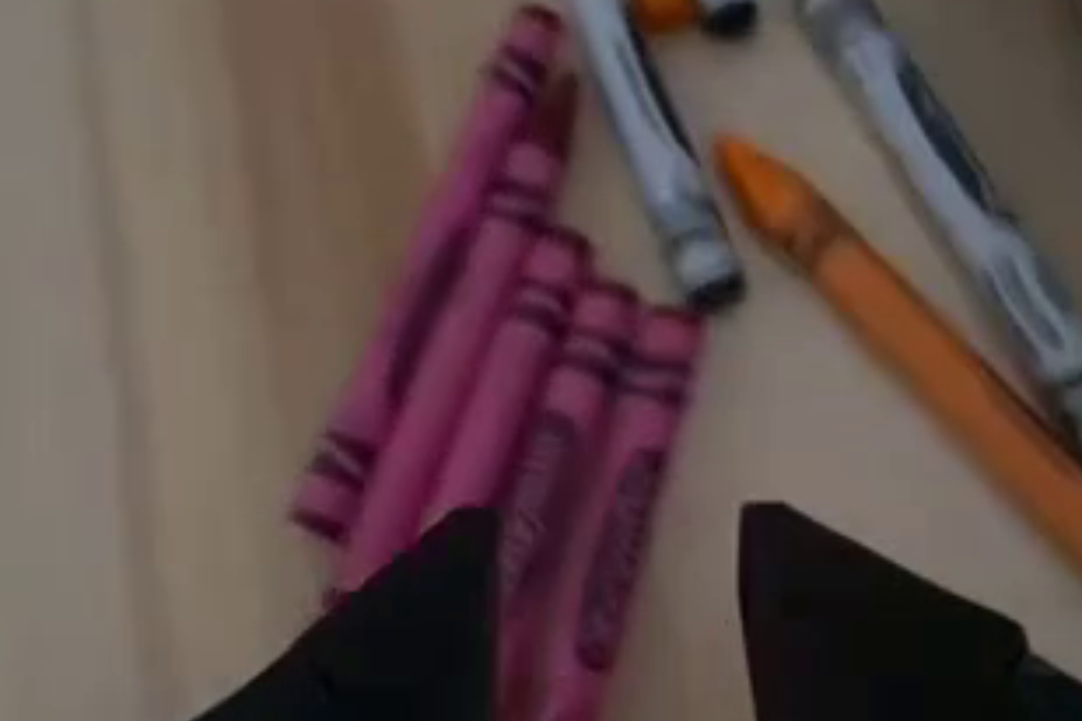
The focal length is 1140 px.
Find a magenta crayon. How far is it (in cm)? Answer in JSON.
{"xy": [327, 505], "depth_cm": 15.1}
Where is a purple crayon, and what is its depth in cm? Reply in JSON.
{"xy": [519, 197], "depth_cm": 15.9}
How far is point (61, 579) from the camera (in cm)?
15.9
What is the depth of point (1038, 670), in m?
0.072
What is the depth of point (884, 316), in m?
0.148
